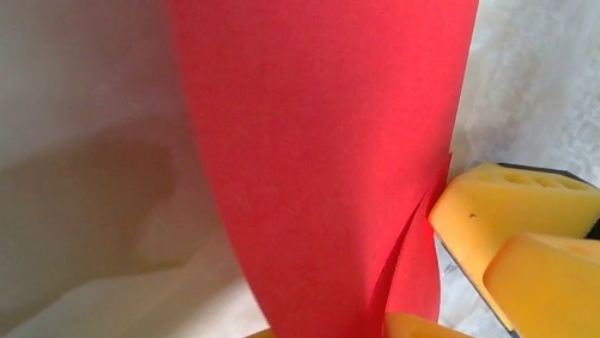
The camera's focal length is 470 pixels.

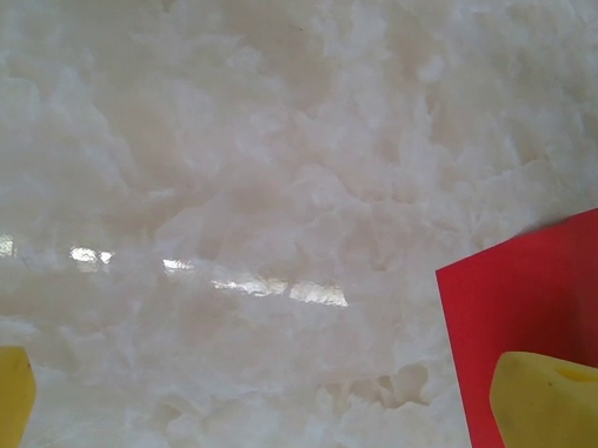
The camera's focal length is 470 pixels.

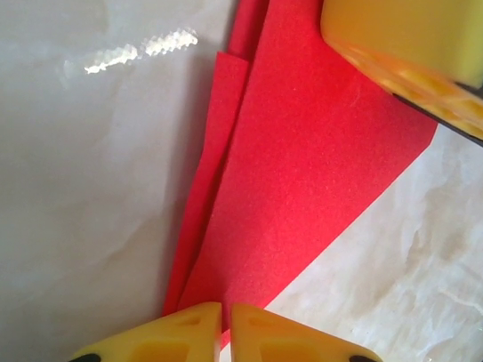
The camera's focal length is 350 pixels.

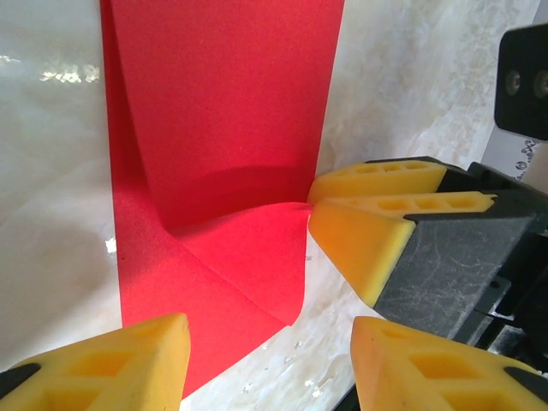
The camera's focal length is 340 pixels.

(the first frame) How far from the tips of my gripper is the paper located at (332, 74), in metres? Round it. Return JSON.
{"value_m": 0.05}
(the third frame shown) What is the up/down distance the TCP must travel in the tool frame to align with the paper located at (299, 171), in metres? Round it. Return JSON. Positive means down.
{"down_m": -0.03}
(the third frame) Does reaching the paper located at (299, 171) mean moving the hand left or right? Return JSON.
{"value": "right"}
